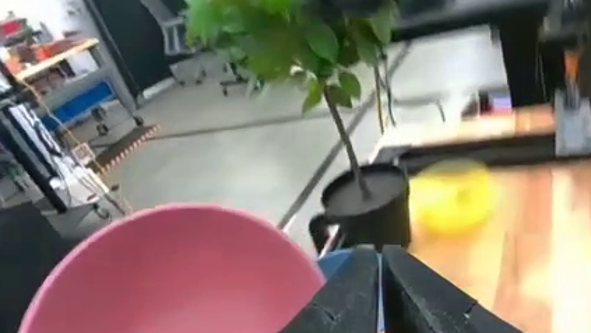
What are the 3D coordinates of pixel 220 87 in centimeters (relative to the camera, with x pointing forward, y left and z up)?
(521.3, 83.1, 87.8)

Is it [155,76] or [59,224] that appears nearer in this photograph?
[59,224]

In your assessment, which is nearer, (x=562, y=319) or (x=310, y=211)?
(x=562, y=319)

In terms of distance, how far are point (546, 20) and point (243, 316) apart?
941mm

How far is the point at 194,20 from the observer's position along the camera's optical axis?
1.494ft

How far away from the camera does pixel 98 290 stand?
24.5 centimetres

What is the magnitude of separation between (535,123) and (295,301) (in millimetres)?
637

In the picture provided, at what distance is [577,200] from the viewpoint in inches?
21.68

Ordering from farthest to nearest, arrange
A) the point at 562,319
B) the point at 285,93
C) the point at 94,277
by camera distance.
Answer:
1. the point at 285,93
2. the point at 562,319
3. the point at 94,277

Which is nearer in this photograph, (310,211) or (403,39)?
(403,39)

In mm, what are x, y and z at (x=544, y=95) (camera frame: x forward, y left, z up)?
(972, -559, 159)

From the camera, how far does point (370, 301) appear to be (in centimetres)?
7.3

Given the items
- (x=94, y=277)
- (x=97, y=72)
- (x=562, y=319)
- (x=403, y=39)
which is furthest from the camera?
(x=97, y=72)

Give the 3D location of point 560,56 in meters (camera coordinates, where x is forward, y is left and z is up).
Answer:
(0.882, -0.542, 0.225)

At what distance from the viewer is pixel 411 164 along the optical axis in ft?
2.473

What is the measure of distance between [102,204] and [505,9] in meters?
3.160

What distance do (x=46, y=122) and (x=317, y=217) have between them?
131.93 inches

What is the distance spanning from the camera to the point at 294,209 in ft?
8.256

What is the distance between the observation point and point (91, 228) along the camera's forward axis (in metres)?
3.197

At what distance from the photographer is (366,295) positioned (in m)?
0.075

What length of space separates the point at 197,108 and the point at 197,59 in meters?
1.330

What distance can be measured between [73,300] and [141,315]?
38 mm

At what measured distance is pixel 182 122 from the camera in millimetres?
4673
